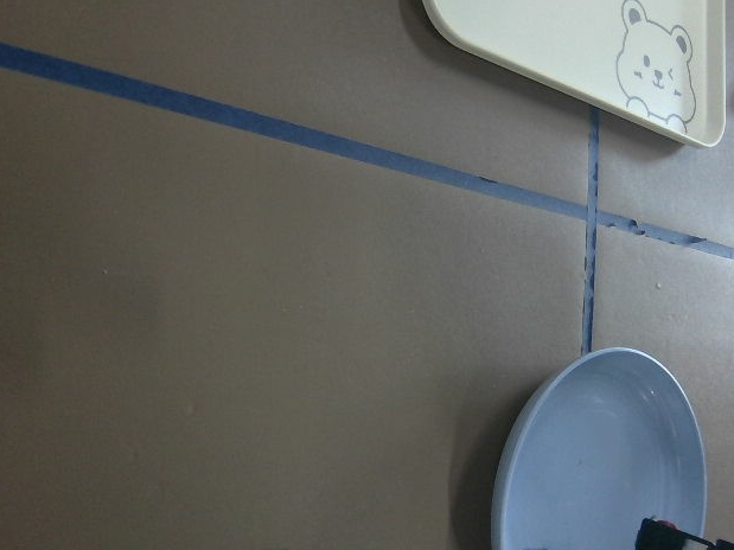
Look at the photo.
The distance from the surface at column 655, row 415 to the surface at column 128, row 321 is 35.3 centimetres.
Comparing the surface at column 655, row 415 with the surface at column 415, row 401, the nearer to the camera is the surface at column 415, row 401.
Along the camera's viewing axis, the surface at column 128, row 321 is 22.8 centimetres out.
Along the camera's viewing axis, the surface at column 333, row 437 is 27.2 centimetres out.
